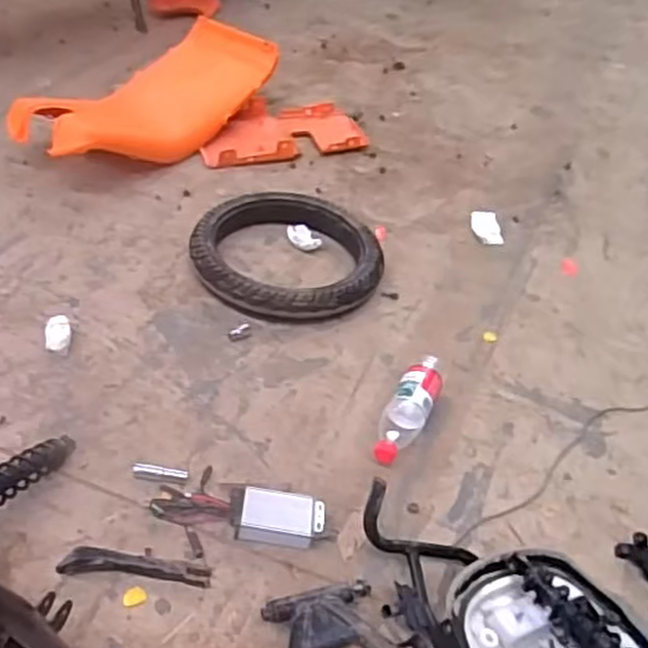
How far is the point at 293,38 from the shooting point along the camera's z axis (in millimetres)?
2280

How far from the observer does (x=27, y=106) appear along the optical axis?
1.506 m

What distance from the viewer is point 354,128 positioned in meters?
1.862

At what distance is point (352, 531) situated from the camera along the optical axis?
999 mm

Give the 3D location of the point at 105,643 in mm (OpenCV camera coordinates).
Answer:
(-267, 390, 815)

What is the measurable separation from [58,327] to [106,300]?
128mm

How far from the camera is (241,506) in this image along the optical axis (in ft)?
3.185

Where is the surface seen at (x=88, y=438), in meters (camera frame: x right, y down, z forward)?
(-0.362, 0.176, 1.043)

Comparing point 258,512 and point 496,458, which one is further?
point 496,458

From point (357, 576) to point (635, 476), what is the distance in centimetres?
50.8

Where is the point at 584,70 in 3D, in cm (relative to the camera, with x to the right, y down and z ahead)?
(73.2, -72.1, 227.1)

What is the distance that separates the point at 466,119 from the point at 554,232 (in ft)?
1.689

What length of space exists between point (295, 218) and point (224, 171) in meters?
0.259

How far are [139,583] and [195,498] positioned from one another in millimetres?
140

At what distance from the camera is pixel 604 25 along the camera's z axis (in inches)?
99.84

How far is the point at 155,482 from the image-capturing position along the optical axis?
99.6 cm

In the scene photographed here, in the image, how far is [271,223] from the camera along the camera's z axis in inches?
59.38

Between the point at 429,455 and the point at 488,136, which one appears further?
the point at 488,136

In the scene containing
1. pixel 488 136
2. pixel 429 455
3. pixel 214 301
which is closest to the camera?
pixel 429 455

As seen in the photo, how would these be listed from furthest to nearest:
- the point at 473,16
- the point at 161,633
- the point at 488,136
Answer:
the point at 473,16 → the point at 488,136 → the point at 161,633

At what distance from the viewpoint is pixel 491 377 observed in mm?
1296

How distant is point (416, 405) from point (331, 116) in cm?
100.6
